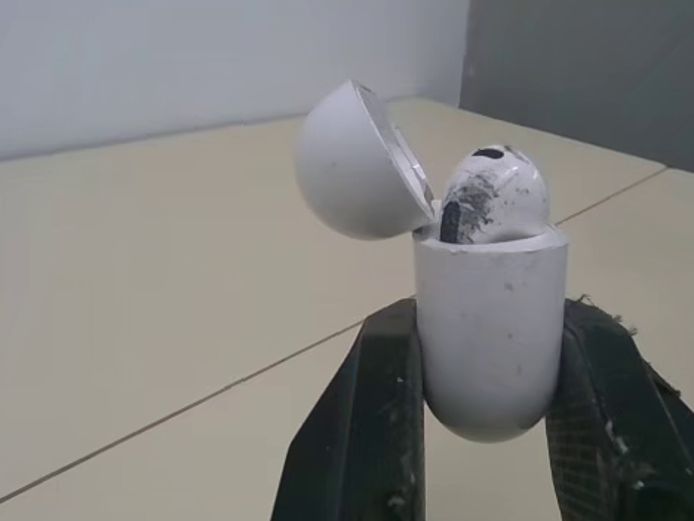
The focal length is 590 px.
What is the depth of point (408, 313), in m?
0.08
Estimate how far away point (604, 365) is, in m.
0.07
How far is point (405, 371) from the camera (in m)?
0.07
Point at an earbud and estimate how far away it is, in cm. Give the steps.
Pixel: (497, 193)
Edge pixels: (445, 194), (547, 194)
Span in pixels = 547 - 445 = 102 px
True span ~ 1.3 cm
Distance = focal length * true span / span in pixels = 590 * 1.3 / 102 = 7.5 cm
